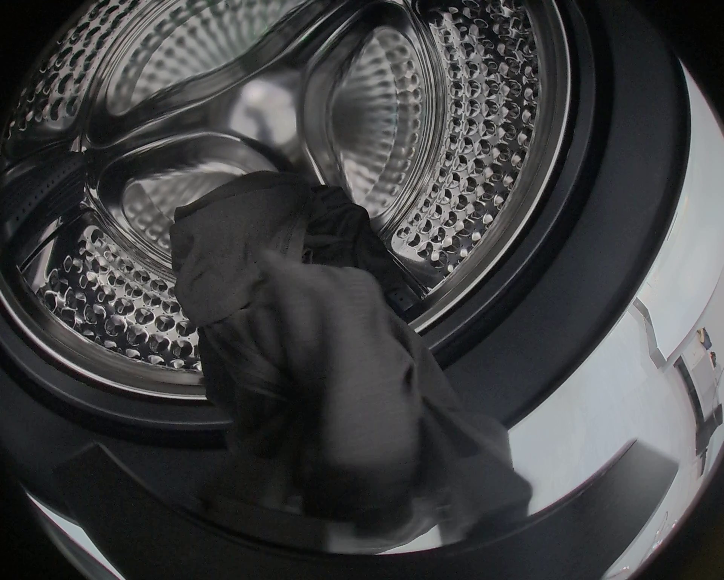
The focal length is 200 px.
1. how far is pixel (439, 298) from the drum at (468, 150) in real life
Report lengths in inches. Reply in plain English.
A straight line from the drum at (468, 150) to pixel (439, 298) would be 9.1 inches long.
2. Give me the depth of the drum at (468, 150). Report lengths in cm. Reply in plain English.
The drum at (468, 150) appears at a camera distance of 21.1 centimeters.
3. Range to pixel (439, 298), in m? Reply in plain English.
Pixel (439, 298) has a depth from the camera of 0.132 meters.
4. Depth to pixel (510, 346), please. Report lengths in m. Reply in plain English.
Pixel (510, 346) is at a depth of 0.092 meters.
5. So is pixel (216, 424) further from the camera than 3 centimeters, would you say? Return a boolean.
True
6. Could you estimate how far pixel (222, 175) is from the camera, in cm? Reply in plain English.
In camera coordinates, pixel (222, 175) has a depth of 17.2 centimeters.
